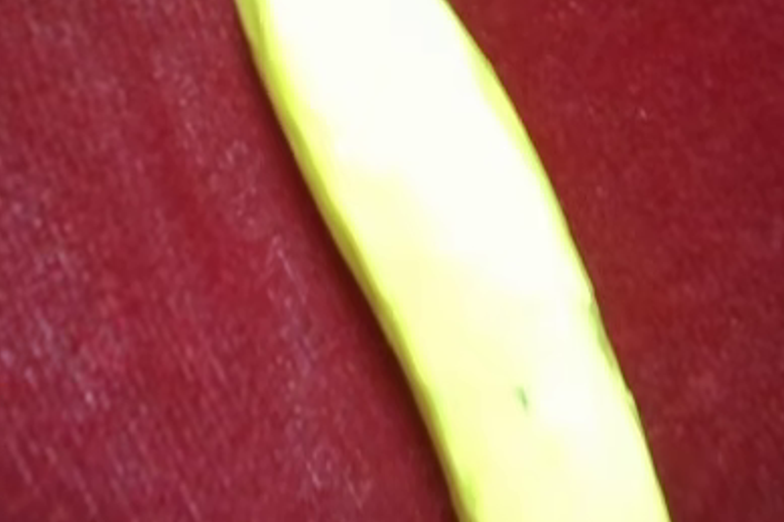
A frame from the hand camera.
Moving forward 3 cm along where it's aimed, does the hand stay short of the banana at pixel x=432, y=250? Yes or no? yes
